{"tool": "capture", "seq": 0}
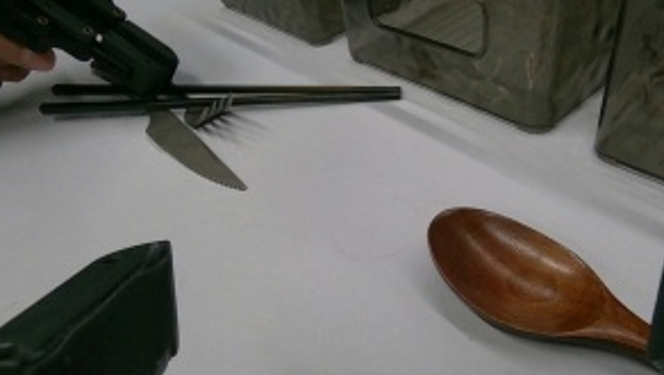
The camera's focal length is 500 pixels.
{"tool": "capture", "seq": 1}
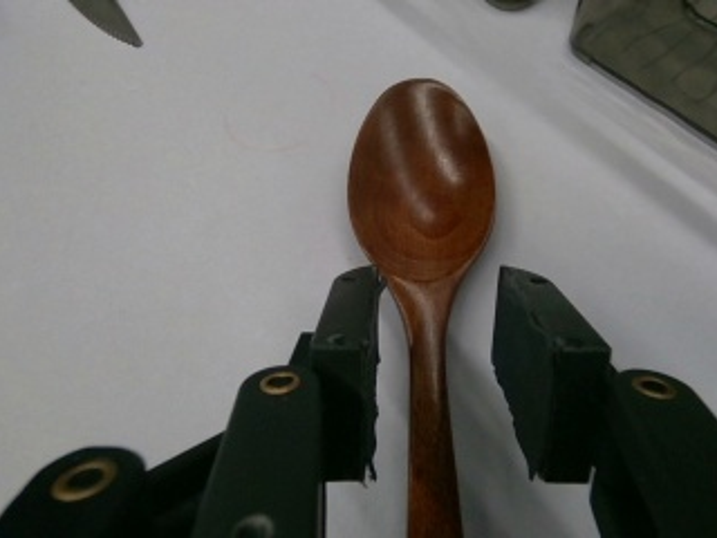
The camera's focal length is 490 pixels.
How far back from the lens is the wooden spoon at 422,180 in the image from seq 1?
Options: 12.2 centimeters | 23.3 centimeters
12.2 centimeters
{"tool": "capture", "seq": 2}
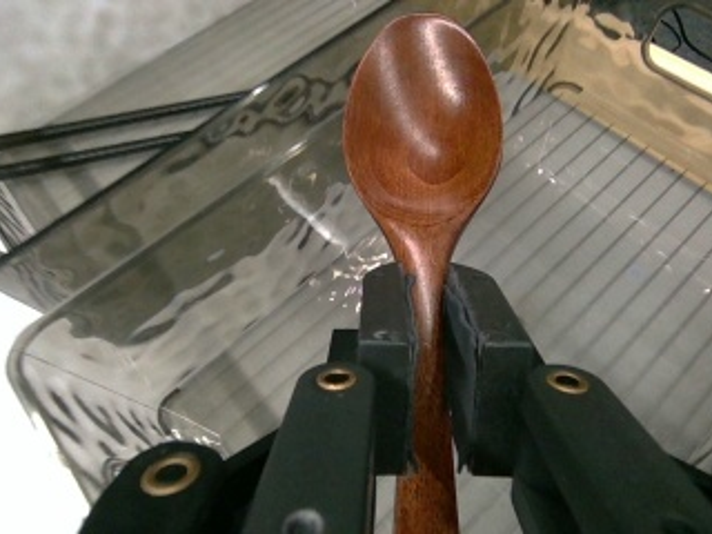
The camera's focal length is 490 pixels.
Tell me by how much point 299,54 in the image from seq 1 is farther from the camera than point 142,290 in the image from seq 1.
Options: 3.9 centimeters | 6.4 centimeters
3.9 centimeters
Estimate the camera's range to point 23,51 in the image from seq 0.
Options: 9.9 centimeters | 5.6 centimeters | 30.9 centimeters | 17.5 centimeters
30.9 centimeters
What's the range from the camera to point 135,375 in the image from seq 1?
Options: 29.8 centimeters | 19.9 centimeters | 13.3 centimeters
13.3 centimeters
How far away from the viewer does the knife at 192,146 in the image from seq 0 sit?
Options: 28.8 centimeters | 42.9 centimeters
28.8 centimeters
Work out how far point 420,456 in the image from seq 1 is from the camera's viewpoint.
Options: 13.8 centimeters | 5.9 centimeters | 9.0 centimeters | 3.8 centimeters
9.0 centimeters
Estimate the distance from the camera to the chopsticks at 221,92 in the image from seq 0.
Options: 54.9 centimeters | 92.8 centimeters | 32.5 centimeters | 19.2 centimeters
32.5 centimeters
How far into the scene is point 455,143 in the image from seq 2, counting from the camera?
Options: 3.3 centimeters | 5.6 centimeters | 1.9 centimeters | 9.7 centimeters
9.7 centimeters
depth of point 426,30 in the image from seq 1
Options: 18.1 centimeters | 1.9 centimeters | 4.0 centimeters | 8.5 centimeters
18.1 centimeters
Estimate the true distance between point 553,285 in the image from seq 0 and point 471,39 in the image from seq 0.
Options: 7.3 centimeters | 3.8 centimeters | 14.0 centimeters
14.0 centimeters
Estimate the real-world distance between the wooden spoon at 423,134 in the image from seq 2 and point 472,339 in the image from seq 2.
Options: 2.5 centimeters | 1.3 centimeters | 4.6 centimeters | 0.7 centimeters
4.6 centimeters
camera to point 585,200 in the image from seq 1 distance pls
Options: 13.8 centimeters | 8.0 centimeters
13.8 centimeters
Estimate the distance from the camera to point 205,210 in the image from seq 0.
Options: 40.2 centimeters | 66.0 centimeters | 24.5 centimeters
24.5 centimeters
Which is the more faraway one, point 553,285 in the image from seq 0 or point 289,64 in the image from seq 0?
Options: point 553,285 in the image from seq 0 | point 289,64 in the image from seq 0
point 289,64 in the image from seq 0
